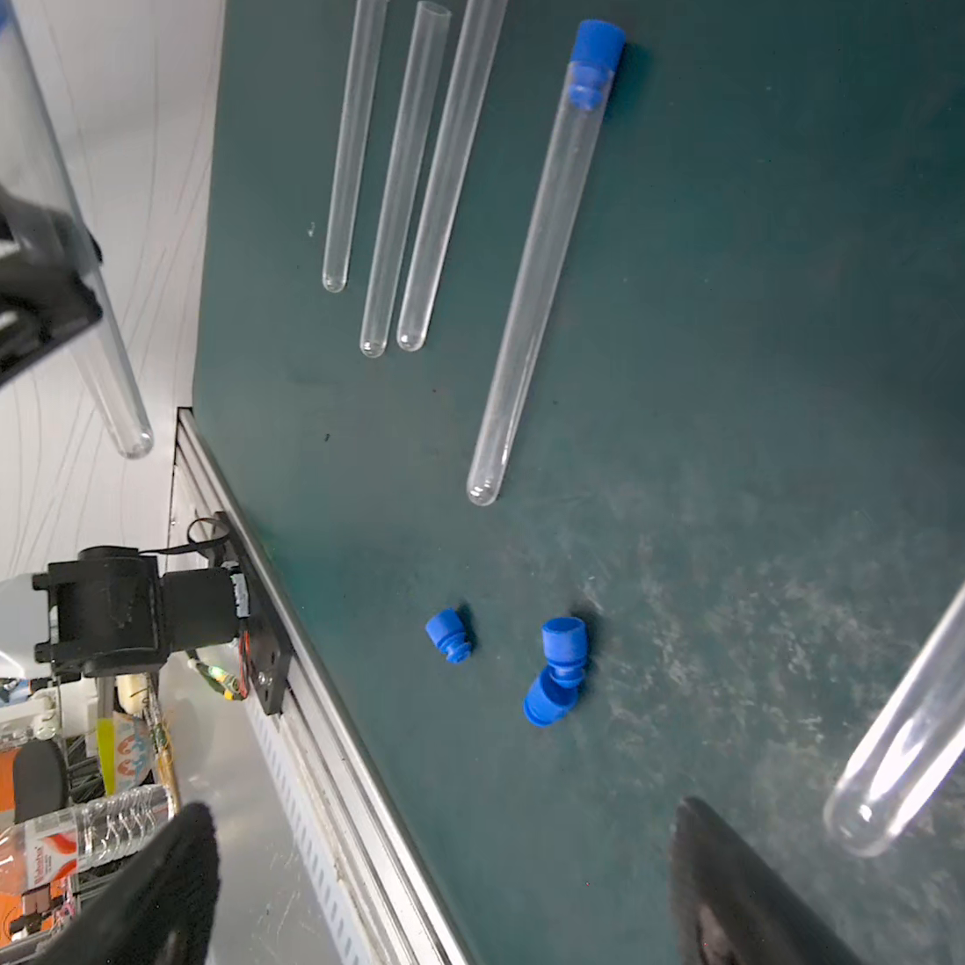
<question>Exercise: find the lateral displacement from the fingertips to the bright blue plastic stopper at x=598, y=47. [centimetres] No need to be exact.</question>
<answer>right 5</answer>
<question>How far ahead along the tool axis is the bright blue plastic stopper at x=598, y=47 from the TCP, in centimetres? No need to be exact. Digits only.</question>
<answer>18</answer>
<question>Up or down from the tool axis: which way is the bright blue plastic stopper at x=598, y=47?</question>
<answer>up</answer>
